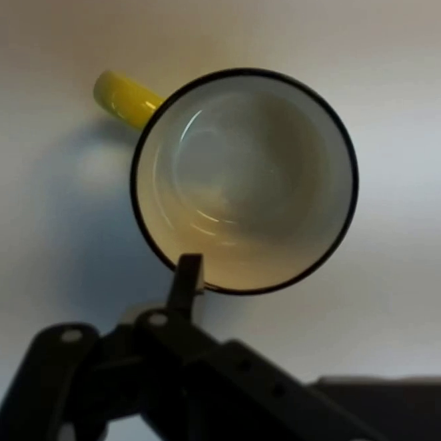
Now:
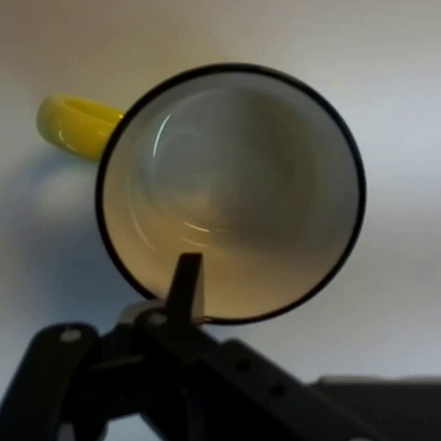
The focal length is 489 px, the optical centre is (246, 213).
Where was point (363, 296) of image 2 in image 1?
[353, 298]
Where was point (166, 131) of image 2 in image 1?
[190, 127]
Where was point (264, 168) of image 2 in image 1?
[274, 169]
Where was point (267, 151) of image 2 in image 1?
[278, 154]
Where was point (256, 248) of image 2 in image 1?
[259, 240]
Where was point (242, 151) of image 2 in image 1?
[255, 152]
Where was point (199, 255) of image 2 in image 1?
on the gripper
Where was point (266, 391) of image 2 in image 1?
on the gripper
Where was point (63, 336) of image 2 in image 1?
on the gripper
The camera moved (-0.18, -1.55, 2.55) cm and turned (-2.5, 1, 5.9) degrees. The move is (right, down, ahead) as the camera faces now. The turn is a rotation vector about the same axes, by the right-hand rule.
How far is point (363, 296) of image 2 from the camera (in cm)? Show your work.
Match in image 1: (353, 298)
Lens distortion: small
Corrected for the turn = (353, 298) rotated by (2.5, -1, -5.9) degrees = (350, 265)
Disparity in y = 265 − 296 = -31 px
Pixels from centre = 265 − 213 = 52 px
Depth = (focal length × move down − pixels from centre × move ahead) ÷ disparity = (489 × (-1.55) − 52 × 2.55) ÷ (-31) = (-757.95 − 132.6) ÷ (-31) = -890.55 ÷ (-31) = 28.7 cm
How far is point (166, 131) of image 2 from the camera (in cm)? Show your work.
Match in image 1: (190, 127)
Lens distortion: small
Corrected for the turn = (190, 127) rotated by (2.5, -1, -5.9) degrees = (171, 111)
Disparity in y = 111 − 131 = -20 px
Pixels from centre = 111 − 213 = -102 px
Depth = (focal length × move down − pixels from centre × move ahead) ÷ disparity = (489 × (-1.55) − (-102) × 2.55) ÷ (-20) = (-757.95 − (-260.1)) ÷ (-20) = -497.85 ÷ (-20) = 24.9 cm
